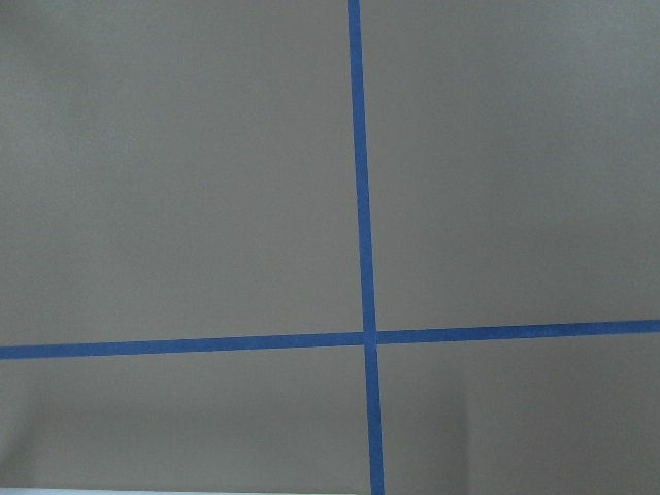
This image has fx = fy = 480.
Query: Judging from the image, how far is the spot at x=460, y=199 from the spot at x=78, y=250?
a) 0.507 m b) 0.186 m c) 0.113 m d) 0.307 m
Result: d
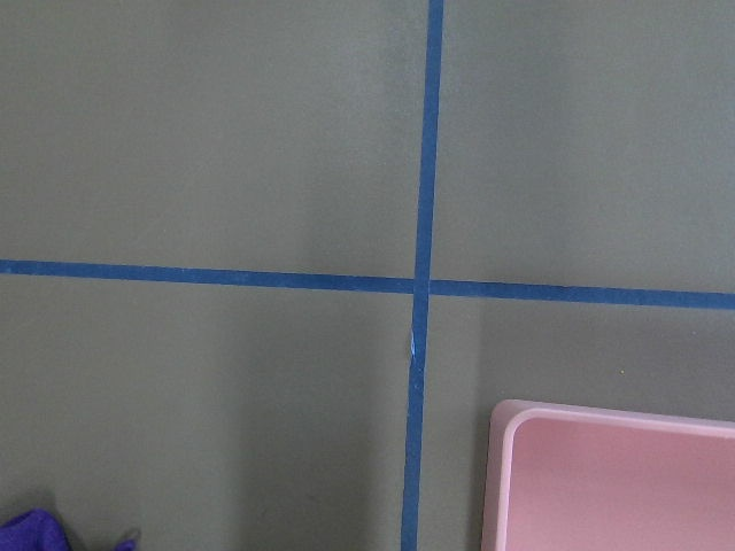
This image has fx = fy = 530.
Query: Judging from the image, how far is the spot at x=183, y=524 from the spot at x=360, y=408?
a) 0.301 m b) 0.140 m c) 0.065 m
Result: b
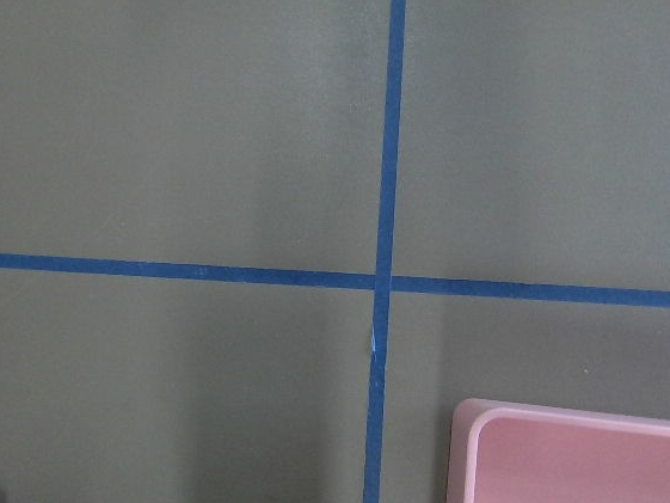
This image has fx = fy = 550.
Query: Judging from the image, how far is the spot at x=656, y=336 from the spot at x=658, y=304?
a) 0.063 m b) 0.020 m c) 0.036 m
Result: b
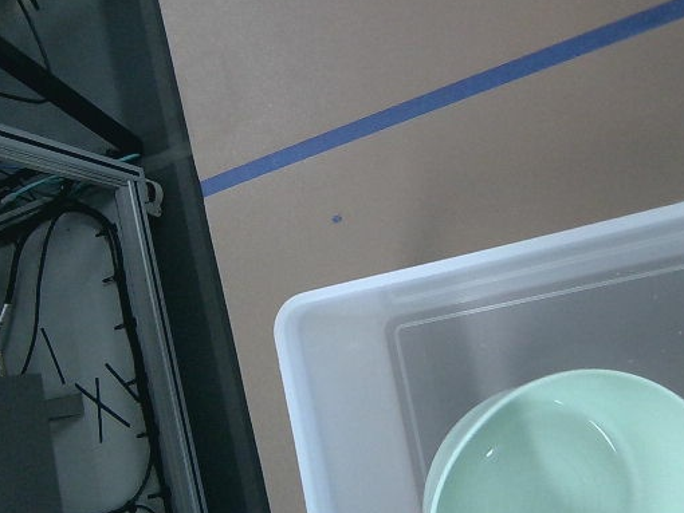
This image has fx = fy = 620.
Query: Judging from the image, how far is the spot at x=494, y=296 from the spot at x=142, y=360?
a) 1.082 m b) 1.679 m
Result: a
